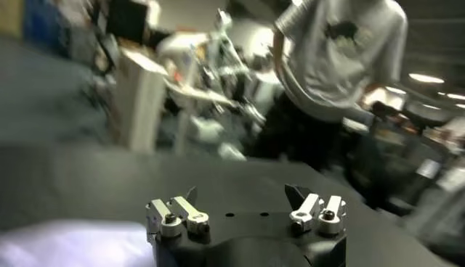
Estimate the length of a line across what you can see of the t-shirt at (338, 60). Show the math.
Physical size ≈ 50.6 cm
Endpoints: (288, 60), (401, 60)
Size in pixels = 401 - 288 = 113 px
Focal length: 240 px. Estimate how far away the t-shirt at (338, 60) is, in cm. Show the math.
Depth = focal length · physical size / size in pixels = 240 · 50.6 / 113 = 107.5 cm
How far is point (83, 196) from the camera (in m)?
0.321
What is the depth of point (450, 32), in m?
4.025
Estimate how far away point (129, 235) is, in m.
0.284
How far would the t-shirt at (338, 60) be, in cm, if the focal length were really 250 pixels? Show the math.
Depth = focal length · physical size / size in pixels = 250 · 50.6 / 113 = 111.9 cm
